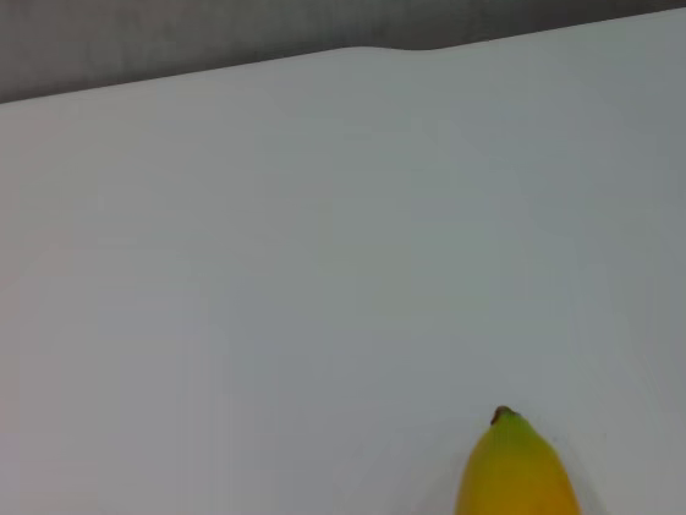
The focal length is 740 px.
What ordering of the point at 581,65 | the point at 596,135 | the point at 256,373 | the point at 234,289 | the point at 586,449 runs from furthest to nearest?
1. the point at 581,65
2. the point at 596,135
3. the point at 234,289
4. the point at 256,373
5. the point at 586,449

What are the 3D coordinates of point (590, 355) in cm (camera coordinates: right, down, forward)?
(8.7, 3.5, 26.8)

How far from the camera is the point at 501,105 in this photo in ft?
1.339

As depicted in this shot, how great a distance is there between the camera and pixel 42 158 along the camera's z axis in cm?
41.9

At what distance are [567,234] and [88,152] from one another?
0.263 m

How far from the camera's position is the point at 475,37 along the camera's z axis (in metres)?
0.511

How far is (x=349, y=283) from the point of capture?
1.016 feet

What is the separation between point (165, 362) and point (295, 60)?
26.1 cm

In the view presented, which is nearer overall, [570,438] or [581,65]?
[570,438]

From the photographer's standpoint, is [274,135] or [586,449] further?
[274,135]

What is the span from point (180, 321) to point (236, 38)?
249 millimetres

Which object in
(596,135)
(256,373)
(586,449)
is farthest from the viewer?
(596,135)

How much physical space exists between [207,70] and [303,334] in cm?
26.8

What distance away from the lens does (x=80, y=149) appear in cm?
42.2

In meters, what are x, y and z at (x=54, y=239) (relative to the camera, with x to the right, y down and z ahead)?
(-0.138, -0.009, 0.356)

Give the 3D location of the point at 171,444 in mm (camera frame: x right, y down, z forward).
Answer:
(-59, 64, 255)

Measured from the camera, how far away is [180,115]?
1.447 feet

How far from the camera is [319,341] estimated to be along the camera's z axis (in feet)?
0.936

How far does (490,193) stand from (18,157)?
26.6cm

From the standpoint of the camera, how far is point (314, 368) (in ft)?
0.902

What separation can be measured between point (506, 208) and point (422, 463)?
140mm

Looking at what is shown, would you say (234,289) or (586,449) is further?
(234,289)

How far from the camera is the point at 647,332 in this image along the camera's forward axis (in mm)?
275
